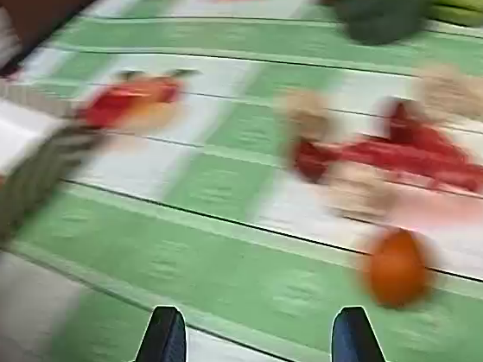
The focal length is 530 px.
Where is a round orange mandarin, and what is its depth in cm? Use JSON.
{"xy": [397, 265], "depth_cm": 19.5}
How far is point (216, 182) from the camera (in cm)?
28.9
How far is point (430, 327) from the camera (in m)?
0.200
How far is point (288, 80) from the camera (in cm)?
34.7
